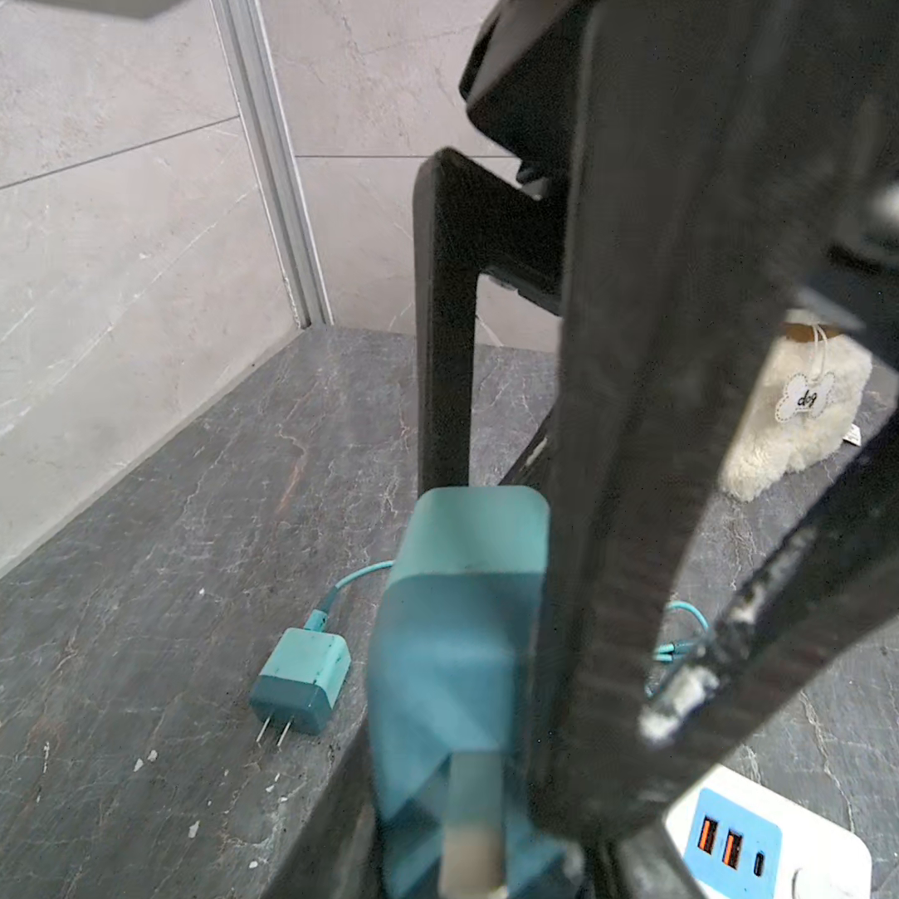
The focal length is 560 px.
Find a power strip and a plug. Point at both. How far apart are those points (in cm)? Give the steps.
Power strip: pixel (778, 867), depth ≈ 22.9 cm
Plug: pixel (296, 691), depth ≈ 30.5 cm
Gap across the image ≈ 22.7 cm
Depth gap = 30.5 - 22.9 = 7.6 cm
Total distance = sqrt(gap across the image^2 + depth gap^2) = sqrt(22.7^2 + 7.6^2) = 23.9 cm
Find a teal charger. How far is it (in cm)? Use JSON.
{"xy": [467, 857], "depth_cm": 6.1}
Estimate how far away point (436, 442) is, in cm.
11.1
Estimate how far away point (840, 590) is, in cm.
5.7
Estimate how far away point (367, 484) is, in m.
0.474
